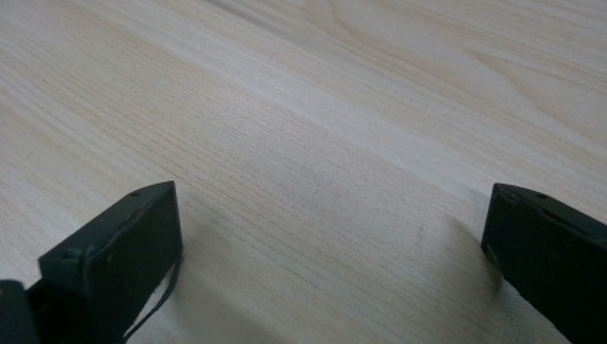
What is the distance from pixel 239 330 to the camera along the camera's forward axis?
0.290 feet

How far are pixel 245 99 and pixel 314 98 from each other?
0.028 m

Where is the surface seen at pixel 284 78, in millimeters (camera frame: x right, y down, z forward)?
(-8, -39, 130)

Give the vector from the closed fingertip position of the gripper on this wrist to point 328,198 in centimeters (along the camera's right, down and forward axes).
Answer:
(0.0, 0.3, -0.6)

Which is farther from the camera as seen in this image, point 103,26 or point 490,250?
point 103,26

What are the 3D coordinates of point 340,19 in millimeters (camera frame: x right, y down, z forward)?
(18, -72, 147)

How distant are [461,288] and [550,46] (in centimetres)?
12.0

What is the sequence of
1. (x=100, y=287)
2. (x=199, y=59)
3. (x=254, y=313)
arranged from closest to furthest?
(x=100, y=287), (x=254, y=313), (x=199, y=59)

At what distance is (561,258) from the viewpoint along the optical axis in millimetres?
63

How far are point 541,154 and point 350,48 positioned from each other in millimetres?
86

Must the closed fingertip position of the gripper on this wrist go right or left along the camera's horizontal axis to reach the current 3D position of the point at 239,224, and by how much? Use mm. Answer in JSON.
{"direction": "left", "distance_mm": 30}

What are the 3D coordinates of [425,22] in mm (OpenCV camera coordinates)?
(58, -70, 146)

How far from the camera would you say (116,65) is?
13.4 centimetres

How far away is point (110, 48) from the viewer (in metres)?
0.138

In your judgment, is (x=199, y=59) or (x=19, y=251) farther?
(x=199, y=59)

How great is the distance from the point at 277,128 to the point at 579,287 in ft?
0.312

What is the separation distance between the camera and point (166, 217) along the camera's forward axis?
76 mm

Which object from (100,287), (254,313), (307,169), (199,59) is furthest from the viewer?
(199,59)

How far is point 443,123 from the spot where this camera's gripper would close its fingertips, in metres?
0.052

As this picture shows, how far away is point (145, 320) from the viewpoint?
8.9 centimetres

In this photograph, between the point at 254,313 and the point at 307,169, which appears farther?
the point at 307,169

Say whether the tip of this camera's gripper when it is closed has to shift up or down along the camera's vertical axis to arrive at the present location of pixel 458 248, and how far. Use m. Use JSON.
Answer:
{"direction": "down", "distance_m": 0.018}

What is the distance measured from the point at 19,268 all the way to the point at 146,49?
96 mm

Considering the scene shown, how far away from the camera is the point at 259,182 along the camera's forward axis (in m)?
0.109

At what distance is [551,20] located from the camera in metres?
0.147

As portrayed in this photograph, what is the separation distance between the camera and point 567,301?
0.205ft

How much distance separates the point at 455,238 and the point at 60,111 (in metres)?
0.154
